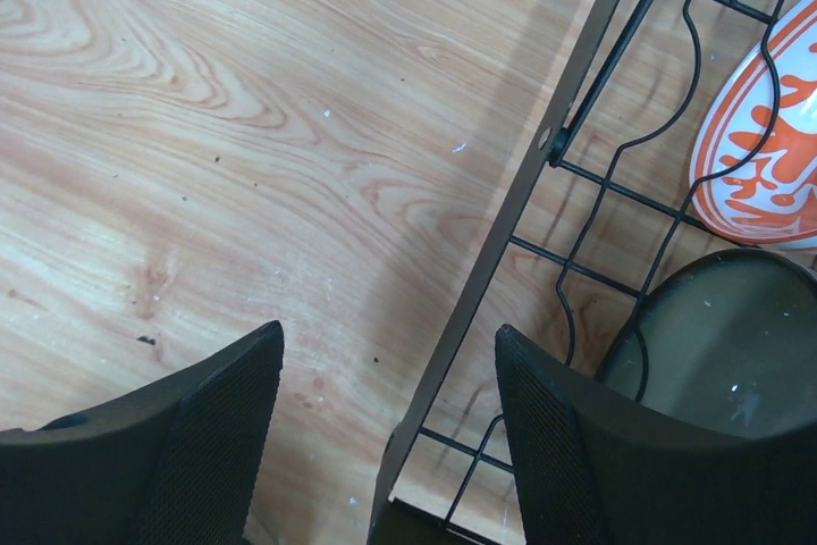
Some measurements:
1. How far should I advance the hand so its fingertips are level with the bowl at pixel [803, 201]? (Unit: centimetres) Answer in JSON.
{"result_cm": 6.0}
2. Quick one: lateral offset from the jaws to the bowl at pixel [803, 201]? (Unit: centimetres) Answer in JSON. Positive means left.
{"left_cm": -15.9}
